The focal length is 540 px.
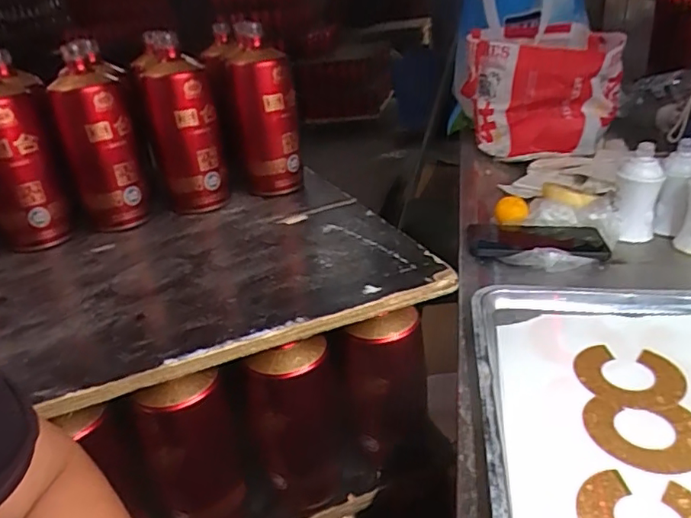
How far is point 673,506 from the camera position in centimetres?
35.0

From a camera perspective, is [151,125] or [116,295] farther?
[151,125]

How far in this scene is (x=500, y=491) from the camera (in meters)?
0.34

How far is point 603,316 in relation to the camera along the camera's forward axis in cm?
54.3

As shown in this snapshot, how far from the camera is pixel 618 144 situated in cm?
125.7

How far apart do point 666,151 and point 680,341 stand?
0.30 metres

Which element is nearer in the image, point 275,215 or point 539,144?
point 275,215

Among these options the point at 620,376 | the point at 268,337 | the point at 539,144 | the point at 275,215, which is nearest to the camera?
the point at 268,337

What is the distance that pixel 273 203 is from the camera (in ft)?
2.39

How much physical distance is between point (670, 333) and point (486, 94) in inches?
26.25

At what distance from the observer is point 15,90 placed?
61.5 centimetres

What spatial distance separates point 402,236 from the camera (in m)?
0.56

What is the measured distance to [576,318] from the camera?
544 millimetres

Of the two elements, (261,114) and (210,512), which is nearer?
(210,512)

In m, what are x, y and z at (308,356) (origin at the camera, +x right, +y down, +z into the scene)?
(-0.032, 0.085, 0.475)

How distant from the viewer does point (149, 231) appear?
26.22 inches

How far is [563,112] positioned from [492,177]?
165mm

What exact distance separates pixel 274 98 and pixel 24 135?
0.939 feet

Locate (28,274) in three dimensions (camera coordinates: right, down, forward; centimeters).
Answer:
(-34.4, 1.7, 59.1)

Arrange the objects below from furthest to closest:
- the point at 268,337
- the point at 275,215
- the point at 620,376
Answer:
the point at 275,215 → the point at 620,376 → the point at 268,337

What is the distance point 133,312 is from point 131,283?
6.3cm

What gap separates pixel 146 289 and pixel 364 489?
0.30 meters

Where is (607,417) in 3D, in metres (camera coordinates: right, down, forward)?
(0.205, 0.124, 0.426)
